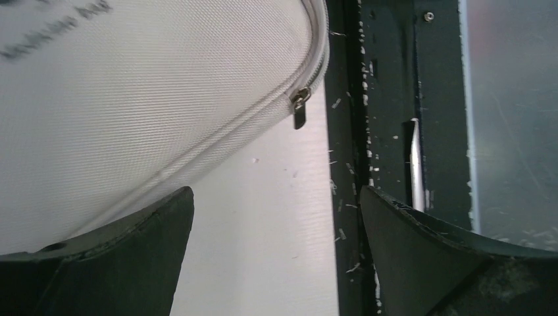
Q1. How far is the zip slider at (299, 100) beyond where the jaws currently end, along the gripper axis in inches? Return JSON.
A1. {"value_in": 2}

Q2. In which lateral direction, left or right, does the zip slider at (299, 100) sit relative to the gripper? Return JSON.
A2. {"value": "right"}

